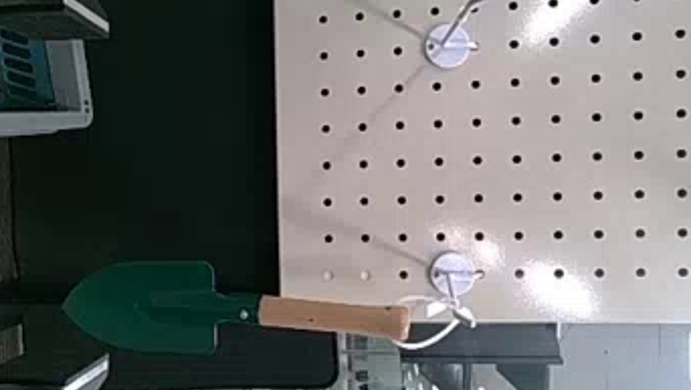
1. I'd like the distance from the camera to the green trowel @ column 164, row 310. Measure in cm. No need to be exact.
27 centimetres
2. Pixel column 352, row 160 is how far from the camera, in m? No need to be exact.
0.34 metres
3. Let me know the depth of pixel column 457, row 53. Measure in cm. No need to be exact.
33 centimetres
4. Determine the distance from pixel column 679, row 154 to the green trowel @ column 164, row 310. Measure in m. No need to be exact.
0.38 metres
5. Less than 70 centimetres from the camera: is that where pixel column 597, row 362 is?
no
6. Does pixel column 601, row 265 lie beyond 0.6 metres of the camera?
no
